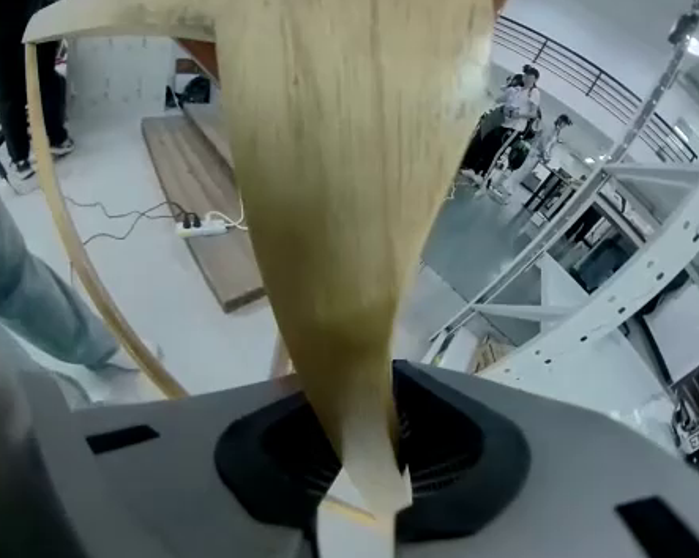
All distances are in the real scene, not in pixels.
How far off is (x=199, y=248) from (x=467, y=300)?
1.176 m

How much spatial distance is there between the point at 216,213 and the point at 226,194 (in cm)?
17.8

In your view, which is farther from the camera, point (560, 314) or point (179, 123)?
point (179, 123)

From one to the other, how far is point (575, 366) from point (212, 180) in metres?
1.564

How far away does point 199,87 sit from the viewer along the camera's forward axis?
1595mm

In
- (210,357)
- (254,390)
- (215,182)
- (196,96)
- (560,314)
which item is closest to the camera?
(254,390)

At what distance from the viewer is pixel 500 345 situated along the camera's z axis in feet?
2.669

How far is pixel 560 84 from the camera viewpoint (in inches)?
102.74

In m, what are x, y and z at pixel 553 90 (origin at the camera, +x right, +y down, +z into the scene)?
(4.068, -3.729, 2.784)

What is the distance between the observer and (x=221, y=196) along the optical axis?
1.132 meters

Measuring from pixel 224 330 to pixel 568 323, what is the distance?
1010 mm

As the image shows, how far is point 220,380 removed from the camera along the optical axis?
31.48 inches

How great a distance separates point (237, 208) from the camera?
111.8cm

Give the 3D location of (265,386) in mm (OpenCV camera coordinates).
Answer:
(-32, 41, 88)

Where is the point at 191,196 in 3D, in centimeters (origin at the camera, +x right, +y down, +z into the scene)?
(-81.4, -39.0, 106.6)

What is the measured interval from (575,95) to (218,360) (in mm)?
6424

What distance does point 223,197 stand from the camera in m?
1.129

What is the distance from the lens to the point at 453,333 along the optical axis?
103.6 centimetres

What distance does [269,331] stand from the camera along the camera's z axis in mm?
946

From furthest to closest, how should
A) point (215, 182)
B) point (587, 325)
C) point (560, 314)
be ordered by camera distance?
point (215, 182), point (560, 314), point (587, 325)

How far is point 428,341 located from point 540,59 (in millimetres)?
6031

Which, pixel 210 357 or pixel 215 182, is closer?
pixel 210 357

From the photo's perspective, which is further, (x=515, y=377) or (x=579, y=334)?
(x=515, y=377)
